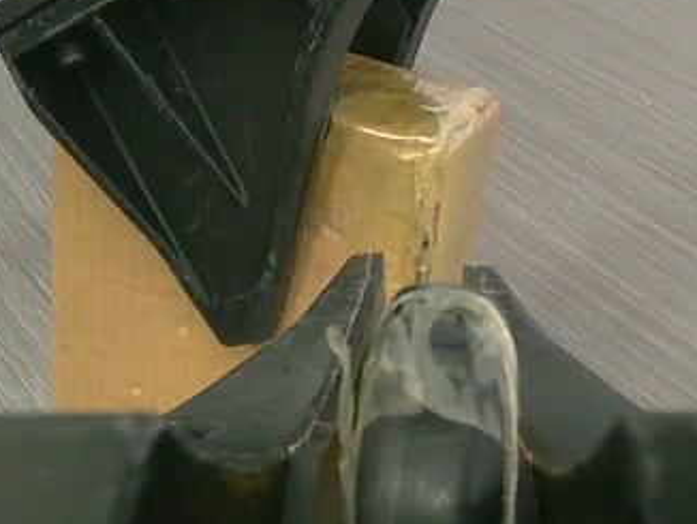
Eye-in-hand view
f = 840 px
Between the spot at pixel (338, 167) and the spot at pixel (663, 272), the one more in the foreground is the spot at pixel (338, 167).
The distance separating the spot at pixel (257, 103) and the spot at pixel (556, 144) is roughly 34.4 cm.
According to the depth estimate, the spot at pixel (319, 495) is 6.6 cm from the camera.
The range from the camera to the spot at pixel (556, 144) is 47.2 cm.
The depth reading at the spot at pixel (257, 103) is 16.0 cm.
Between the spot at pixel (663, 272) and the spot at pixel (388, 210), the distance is 27.0 cm.
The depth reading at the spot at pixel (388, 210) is 17.2 cm.
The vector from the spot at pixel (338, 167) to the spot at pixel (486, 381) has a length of 8.9 cm.
